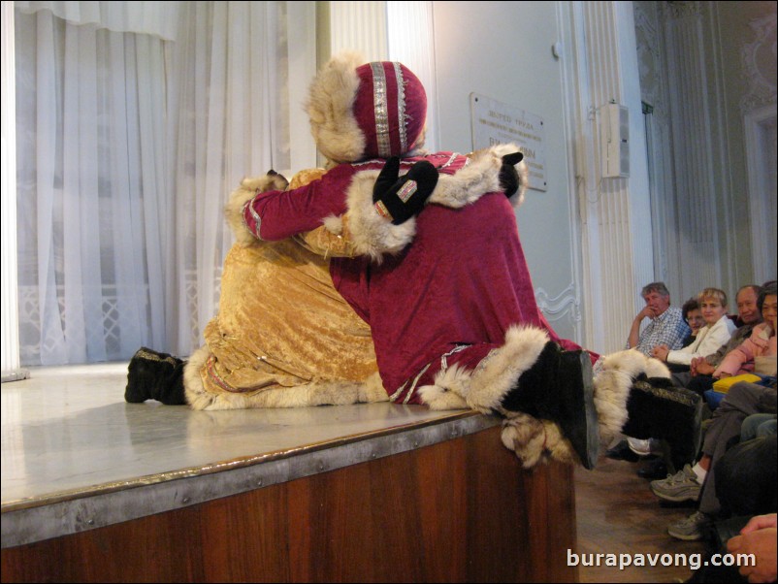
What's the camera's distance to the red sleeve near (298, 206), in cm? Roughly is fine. That's 267 centimeters.
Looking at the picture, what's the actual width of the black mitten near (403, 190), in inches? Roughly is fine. Close to 6 inches.
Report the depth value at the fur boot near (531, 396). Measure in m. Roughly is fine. Roughly 2.40 meters.
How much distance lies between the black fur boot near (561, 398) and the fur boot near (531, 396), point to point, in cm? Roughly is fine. ~8 centimeters
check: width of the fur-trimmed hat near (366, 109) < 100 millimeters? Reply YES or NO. NO
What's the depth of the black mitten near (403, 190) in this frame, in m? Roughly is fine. The black mitten near (403, 190) sits about 2.55 meters away.
